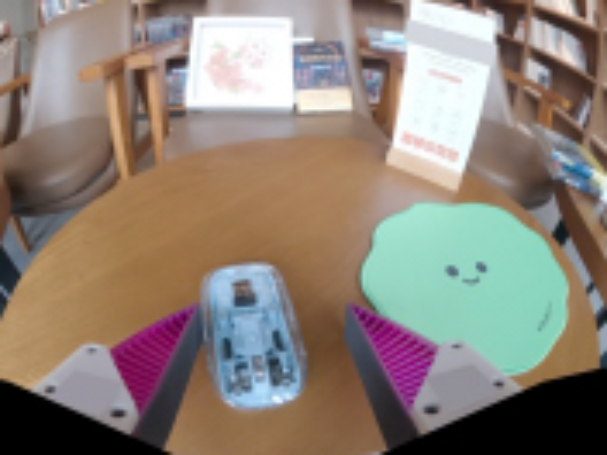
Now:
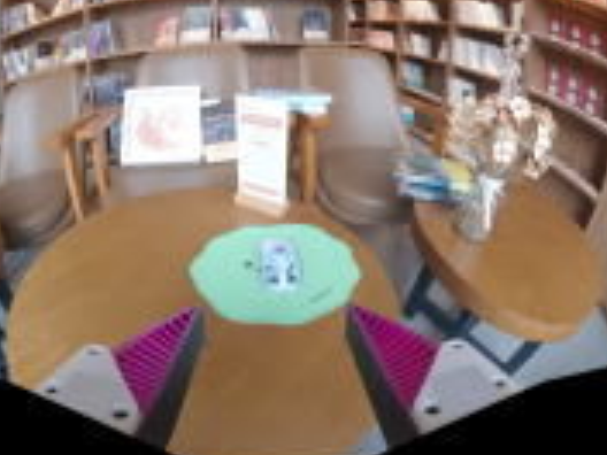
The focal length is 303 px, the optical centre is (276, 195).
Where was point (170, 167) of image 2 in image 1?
[251, 114]
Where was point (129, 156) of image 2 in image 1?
[196, 98]
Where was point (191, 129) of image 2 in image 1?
[279, 69]
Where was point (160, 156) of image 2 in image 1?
[237, 100]
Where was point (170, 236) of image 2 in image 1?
[301, 211]
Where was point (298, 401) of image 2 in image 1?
out of view
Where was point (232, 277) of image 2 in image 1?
[437, 296]
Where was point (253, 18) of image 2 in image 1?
out of view
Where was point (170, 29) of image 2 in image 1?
out of view
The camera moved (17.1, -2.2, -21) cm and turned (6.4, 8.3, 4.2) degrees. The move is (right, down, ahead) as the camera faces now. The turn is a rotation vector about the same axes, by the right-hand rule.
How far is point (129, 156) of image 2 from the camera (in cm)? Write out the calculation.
Same point in image 1: (196, 98)
Lens distortion: too large to triangulate
Estimated depth ≈ 97.2 cm
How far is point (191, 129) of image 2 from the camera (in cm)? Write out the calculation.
Same point in image 1: (279, 69)
Lens distortion: too large to triangulate
Estimated depth ≈ 103.3 cm
